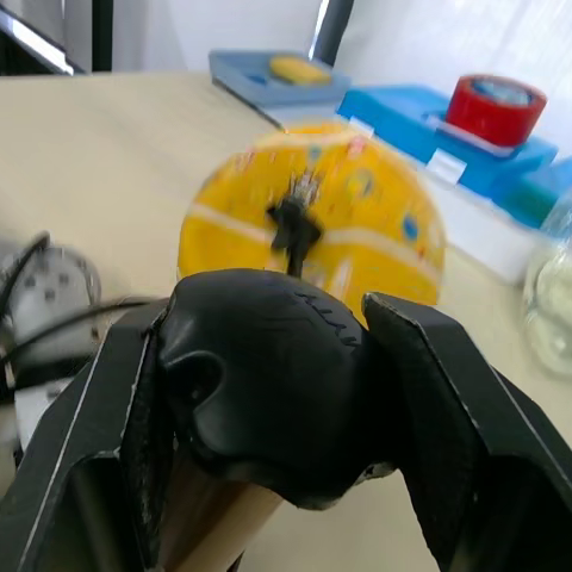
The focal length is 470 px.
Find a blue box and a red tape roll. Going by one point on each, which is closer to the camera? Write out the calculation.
Blue box: pixel (246, 74), depth ~ 77.5 cm
Red tape roll: pixel (495, 107), depth ~ 49.0 cm
Compare the depths: 49.0 < 77.5
Closer: red tape roll
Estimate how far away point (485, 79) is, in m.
0.54
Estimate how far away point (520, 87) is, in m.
0.52
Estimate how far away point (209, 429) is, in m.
0.07
